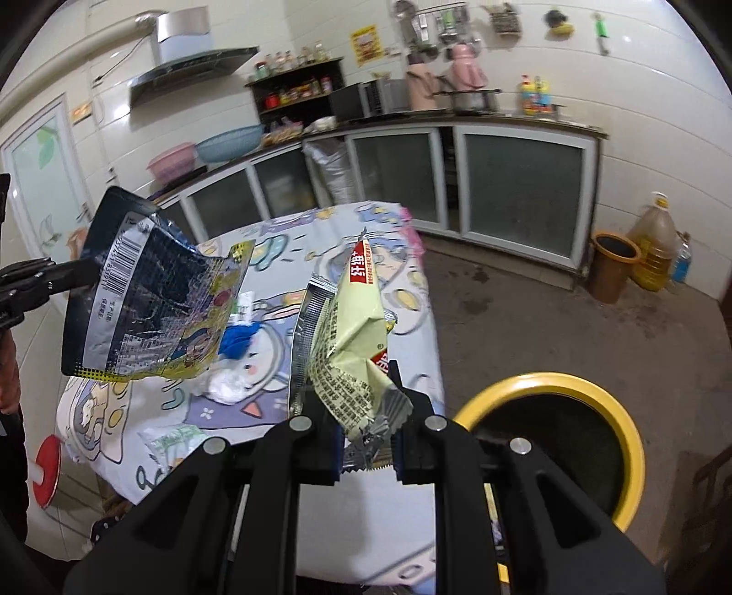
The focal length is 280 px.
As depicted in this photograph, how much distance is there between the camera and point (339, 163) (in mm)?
1708

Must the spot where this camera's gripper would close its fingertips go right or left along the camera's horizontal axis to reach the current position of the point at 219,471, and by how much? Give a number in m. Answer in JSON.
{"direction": "left", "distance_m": 0.039}

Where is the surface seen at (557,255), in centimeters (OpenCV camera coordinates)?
(85.9, -19.0, 103.6)

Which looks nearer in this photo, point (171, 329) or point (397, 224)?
point (171, 329)

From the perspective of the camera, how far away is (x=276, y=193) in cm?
179.8

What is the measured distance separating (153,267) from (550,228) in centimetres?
130.1

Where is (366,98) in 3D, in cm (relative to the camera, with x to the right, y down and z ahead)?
(0.5, -121.3, 139.9)

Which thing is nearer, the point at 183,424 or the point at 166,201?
the point at 183,424

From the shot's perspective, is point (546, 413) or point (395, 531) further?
point (546, 413)

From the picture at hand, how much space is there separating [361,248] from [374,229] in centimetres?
55.1

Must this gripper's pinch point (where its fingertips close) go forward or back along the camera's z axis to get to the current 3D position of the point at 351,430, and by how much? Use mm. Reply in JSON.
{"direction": "back", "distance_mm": 52}

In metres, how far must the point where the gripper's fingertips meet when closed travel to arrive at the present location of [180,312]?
0.161

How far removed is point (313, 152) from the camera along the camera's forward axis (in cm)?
170.0

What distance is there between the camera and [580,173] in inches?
30.00

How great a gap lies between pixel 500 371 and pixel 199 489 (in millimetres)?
989

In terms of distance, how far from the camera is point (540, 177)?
90.5cm

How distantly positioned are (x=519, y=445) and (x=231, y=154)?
198.4 cm

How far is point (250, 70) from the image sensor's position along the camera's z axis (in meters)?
1.667

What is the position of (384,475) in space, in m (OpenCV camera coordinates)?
(0.018, 0.164, 0.222)

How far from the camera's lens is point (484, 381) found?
0.860 meters

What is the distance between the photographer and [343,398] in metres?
0.080

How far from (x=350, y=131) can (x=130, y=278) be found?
1638 millimetres

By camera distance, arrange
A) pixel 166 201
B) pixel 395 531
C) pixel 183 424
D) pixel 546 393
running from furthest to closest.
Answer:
pixel 166 201, pixel 546 393, pixel 183 424, pixel 395 531

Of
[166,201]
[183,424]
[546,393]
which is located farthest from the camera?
[166,201]

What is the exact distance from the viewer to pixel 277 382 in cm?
33.3

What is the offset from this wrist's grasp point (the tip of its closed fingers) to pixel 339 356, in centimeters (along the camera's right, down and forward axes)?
(-0.9, -1.9, -4.6)

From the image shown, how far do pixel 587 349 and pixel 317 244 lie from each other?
3.386ft
